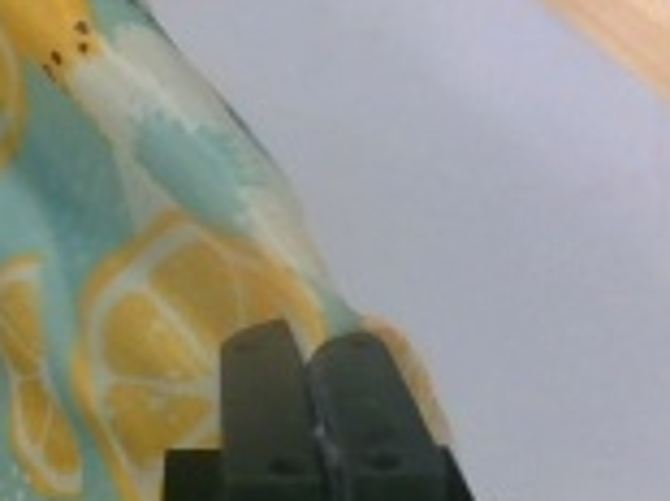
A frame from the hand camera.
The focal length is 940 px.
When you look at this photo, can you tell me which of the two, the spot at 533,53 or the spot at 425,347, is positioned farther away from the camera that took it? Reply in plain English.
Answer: Of the two, the spot at 533,53 and the spot at 425,347, the farther is the spot at 533,53.
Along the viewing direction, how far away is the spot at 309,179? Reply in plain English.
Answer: The picture puts the spot at 309,179 at a depth of 455 mm.
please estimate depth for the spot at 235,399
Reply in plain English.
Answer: From the viewpoint of this photo, the spot at 235,399 is 91 mm away.
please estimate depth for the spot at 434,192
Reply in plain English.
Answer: Measured from the camera, the spot at 434,192 is 448 mm away.
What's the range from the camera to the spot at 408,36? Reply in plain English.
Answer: From where the picture was taken, the spot at 408,36 is about 506 mm away.
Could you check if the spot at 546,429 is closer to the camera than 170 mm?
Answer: no
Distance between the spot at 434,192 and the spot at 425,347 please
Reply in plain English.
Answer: Taking depth into account, the spot at 434,192 and the spot at 425,347 are 82 mm apart.
